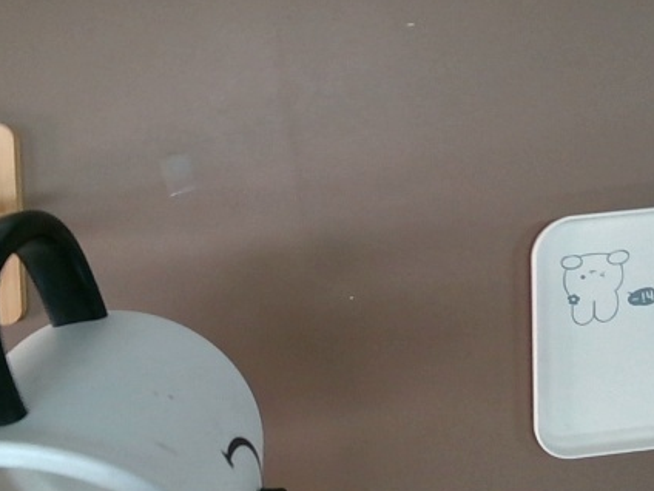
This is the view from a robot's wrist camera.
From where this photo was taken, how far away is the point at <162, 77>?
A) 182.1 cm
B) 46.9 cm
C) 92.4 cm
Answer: B
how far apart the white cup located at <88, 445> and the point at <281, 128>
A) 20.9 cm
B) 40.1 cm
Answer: B
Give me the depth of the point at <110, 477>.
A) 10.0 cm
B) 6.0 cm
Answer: A
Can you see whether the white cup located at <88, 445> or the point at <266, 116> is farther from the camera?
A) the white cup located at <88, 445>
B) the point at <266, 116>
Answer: B
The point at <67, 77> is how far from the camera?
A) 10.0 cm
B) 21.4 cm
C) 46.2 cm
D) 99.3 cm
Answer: C
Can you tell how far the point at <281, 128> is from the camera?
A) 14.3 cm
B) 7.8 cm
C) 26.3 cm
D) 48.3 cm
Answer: D
